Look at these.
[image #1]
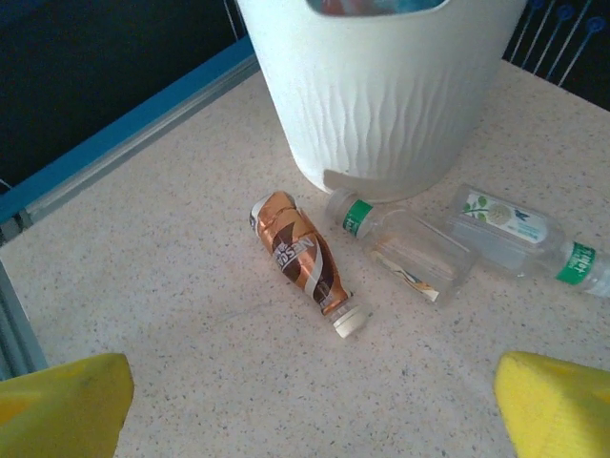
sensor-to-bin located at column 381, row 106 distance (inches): 11.7
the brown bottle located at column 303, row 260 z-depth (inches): 14.4
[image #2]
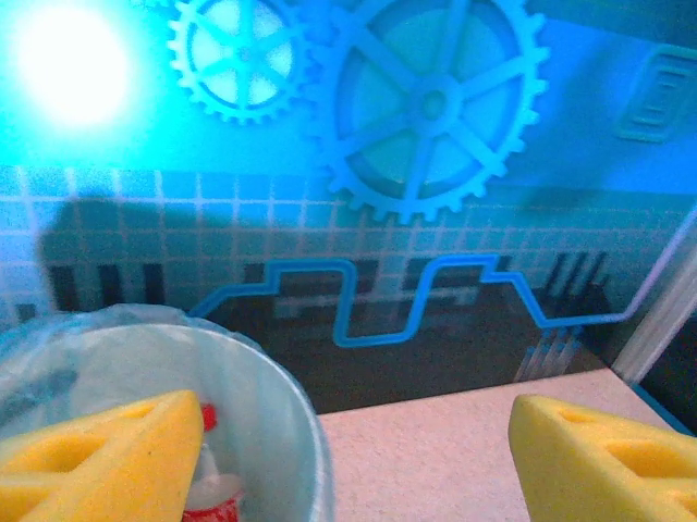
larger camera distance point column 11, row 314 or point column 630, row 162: point column 630, row 162
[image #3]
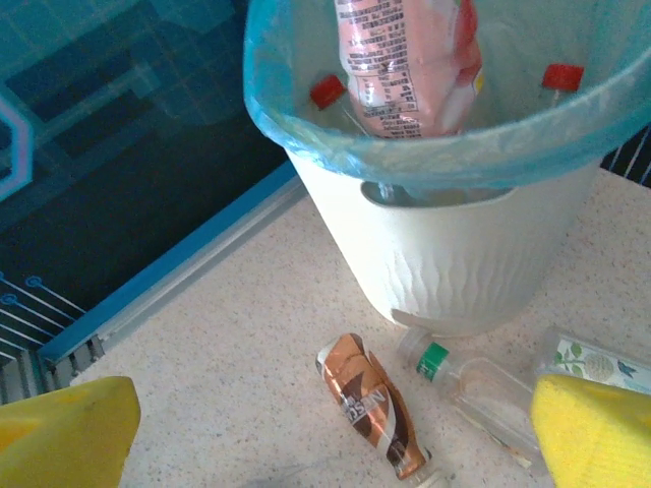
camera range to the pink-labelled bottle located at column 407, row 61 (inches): 7.1
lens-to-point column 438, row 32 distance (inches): 6.9
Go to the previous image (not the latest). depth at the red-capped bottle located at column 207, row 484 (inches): 16.0
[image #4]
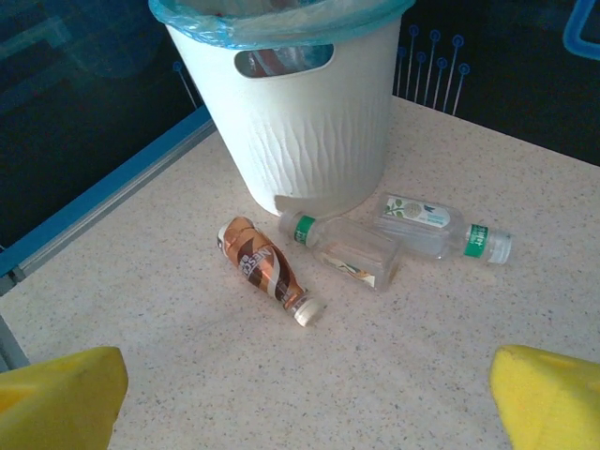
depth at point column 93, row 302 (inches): 20.1
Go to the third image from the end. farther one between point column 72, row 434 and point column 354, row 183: point column 354, row 183
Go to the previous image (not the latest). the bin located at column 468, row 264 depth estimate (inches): 11.5
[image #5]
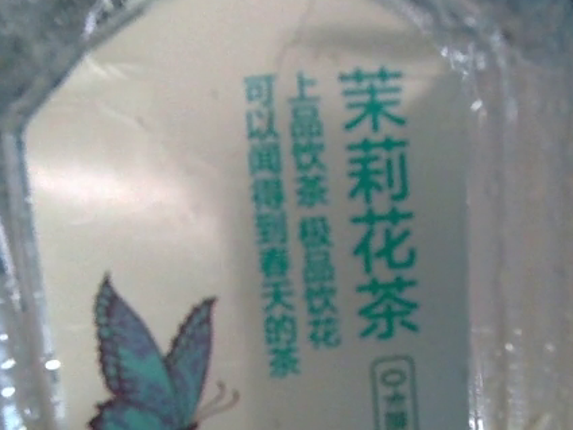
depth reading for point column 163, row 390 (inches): 2.2
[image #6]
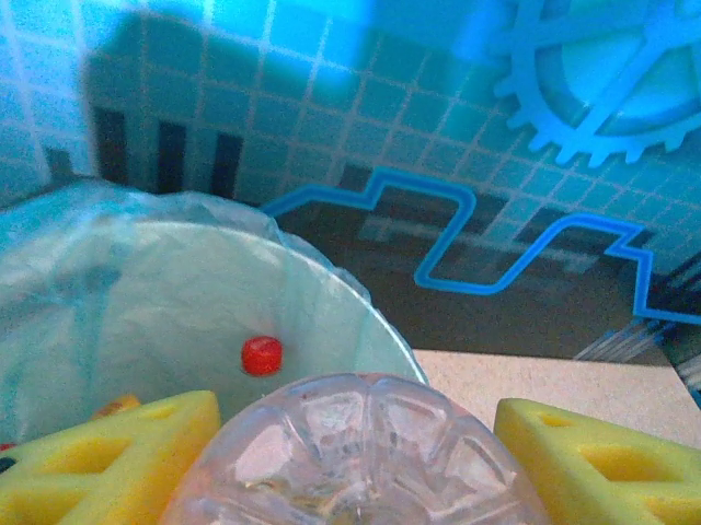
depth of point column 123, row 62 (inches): 11.2
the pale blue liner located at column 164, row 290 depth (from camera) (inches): 11.3
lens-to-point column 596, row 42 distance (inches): 12.3
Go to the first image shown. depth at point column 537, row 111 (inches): 19.0
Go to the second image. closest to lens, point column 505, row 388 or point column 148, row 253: point column 148, row 253
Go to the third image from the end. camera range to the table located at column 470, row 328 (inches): 16.3
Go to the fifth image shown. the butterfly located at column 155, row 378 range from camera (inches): 2.2
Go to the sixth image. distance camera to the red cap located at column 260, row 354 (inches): 12.3
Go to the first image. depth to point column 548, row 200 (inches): 16.6
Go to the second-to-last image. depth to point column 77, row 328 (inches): 2.2
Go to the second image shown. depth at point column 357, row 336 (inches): 24.3
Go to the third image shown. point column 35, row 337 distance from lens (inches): 22.8
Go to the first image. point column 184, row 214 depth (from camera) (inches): 18.7
